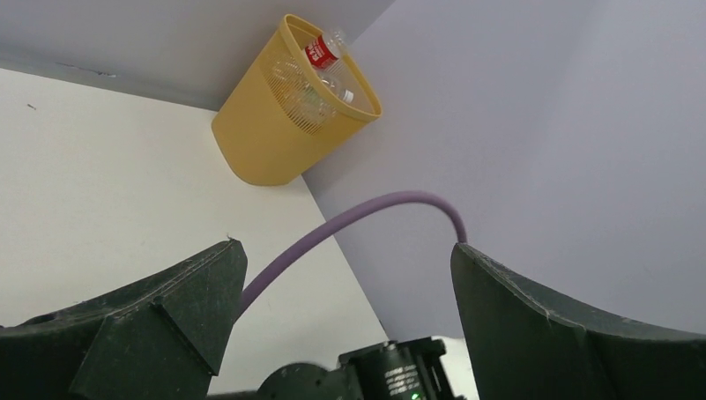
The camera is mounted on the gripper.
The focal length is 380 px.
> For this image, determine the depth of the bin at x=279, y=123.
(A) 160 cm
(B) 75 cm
B
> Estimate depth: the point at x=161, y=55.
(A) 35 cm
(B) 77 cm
B
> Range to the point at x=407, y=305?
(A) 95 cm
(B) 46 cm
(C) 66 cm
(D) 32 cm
A
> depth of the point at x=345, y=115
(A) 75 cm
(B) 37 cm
A
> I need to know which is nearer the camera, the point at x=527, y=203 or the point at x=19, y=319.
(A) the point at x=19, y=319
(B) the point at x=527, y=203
A
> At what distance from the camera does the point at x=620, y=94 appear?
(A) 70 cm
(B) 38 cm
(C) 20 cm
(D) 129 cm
A
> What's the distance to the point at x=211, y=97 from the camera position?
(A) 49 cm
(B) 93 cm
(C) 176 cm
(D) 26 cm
B
